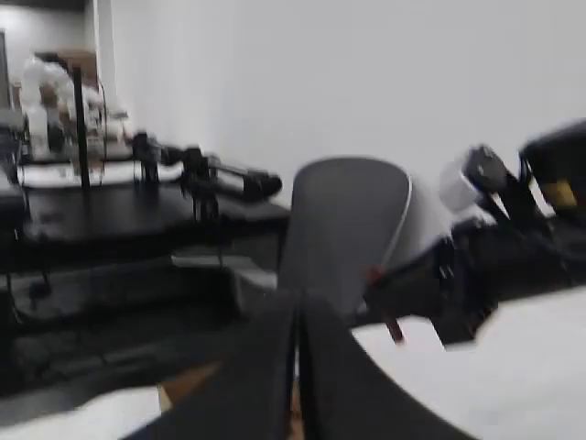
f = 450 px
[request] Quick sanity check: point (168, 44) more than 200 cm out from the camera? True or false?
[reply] True.
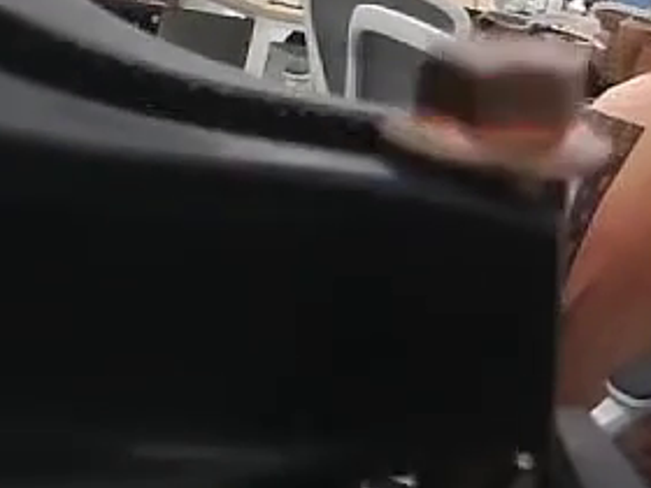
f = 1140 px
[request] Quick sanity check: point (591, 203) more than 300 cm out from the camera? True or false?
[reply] False.
